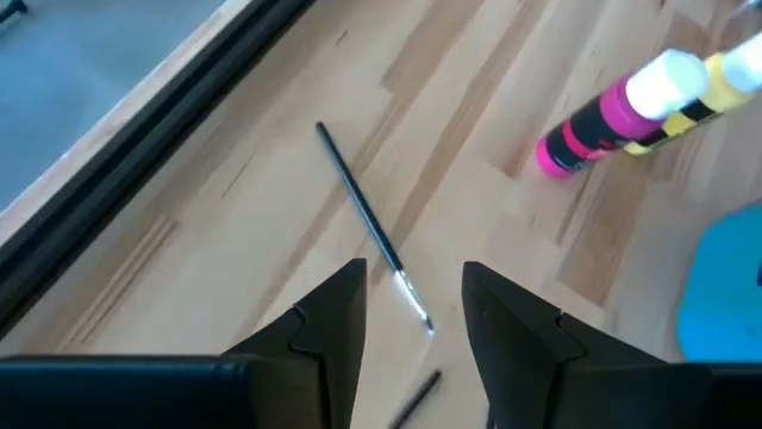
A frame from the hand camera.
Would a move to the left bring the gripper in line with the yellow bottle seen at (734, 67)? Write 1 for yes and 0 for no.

0

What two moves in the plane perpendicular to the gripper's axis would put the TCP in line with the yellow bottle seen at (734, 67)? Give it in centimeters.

right: 18.2 centimeters, up: 6.1 centimeters

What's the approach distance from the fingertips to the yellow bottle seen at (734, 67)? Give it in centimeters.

about 12.9 centimeters

